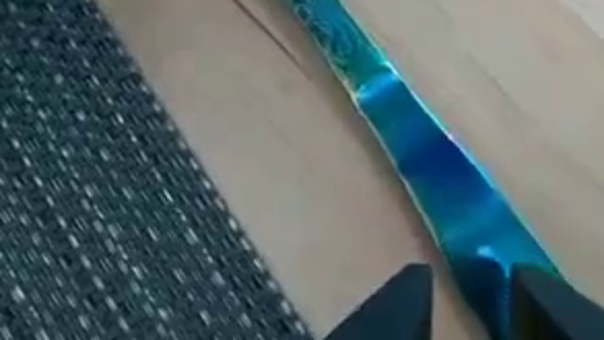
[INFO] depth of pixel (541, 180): 13.7 cm.
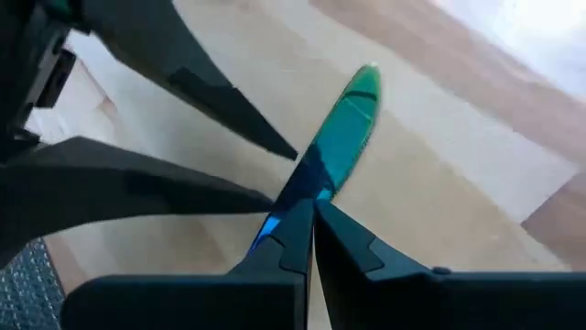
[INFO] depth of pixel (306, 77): 13.7 cm.
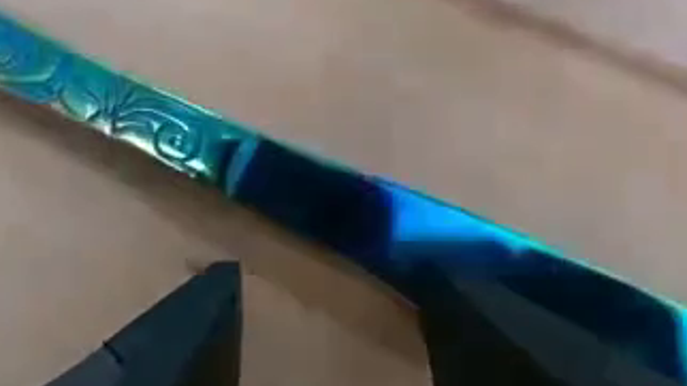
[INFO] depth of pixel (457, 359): 9.3 cm.
